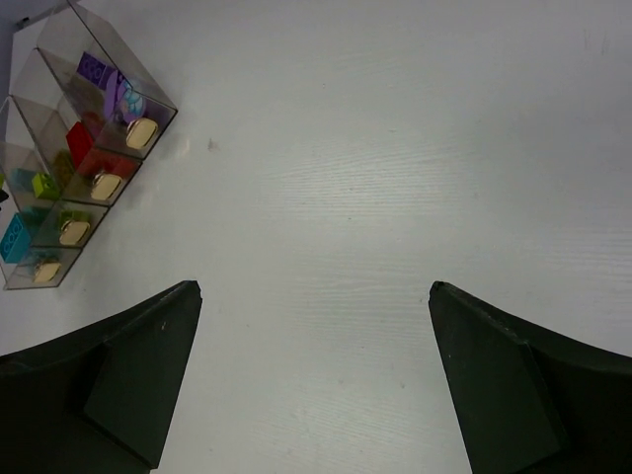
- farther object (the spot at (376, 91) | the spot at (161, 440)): the spot at (376, 91)
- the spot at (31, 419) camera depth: 63 mm
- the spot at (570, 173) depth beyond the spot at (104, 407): 176 mm
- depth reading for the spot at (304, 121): 367 mm
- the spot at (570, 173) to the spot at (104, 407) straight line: 293 mm
